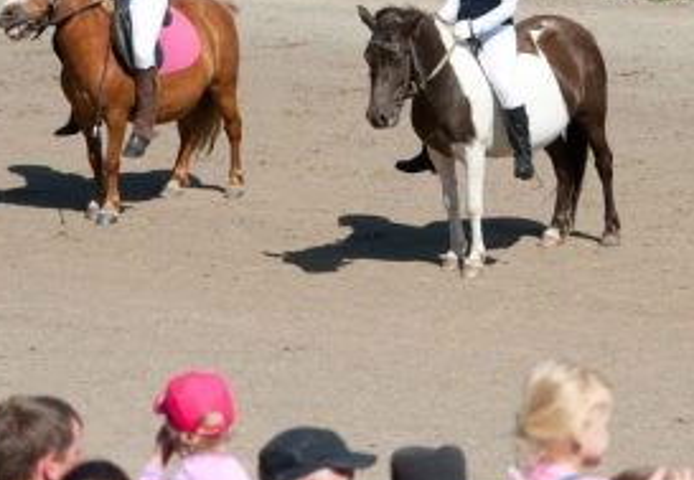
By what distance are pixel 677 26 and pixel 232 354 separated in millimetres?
16461

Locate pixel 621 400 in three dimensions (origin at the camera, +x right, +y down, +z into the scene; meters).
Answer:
(1.60, 0.93, 28.75)

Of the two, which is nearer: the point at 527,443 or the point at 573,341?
the point at 527,443

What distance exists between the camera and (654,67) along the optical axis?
44230 millimetres

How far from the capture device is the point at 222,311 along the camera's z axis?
107 ft

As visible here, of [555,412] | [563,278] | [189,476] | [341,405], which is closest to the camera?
[555,412]

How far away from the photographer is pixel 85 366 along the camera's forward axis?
2989 centimetres

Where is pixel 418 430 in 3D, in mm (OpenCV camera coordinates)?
(398, 1068, 27634)

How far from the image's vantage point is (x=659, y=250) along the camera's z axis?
35259 mm

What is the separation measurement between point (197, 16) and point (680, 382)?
409 inches

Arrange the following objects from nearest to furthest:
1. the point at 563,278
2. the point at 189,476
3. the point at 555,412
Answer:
the point at 555,412 → the point at 189,476 → the point at 563,278

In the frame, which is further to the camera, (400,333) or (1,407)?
(400,333)

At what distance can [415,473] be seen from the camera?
14496mm

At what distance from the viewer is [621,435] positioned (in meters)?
27.4

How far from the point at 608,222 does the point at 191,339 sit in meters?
5.49

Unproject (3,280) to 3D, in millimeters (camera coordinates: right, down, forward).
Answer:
(-2365, 281, 34126)

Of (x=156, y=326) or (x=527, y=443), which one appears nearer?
(x=527, y=443)

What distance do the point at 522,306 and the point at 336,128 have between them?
30.7 feet

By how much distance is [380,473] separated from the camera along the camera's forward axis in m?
26.9

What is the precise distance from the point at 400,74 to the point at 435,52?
1.72ft

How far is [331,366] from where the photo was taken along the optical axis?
30.1 metres

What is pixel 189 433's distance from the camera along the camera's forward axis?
1672cm

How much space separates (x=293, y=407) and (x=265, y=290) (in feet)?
16.9
